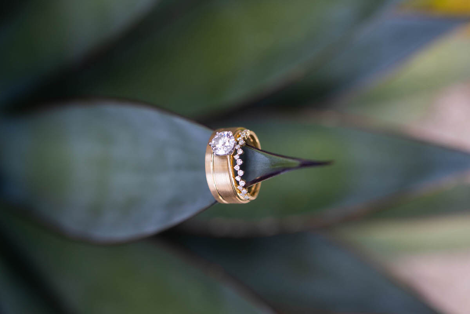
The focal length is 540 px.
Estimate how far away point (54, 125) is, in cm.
20.3
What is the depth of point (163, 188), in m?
0.17
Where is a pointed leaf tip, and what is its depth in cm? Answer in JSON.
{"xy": [272, 165], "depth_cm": 13.8}
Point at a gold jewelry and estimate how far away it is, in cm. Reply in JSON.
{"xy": [230, 165], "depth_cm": 14.9}
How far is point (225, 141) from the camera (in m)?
0.15
